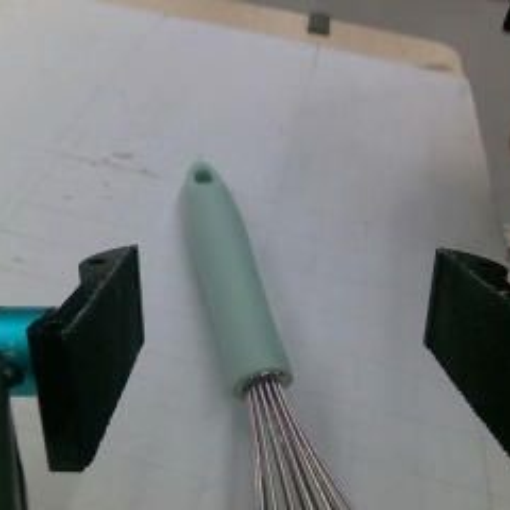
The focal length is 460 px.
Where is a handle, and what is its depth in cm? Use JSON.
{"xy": [251, 347], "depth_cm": 15.1}
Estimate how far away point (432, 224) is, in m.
0.247
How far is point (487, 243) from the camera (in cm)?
24.1
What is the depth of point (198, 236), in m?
0.200
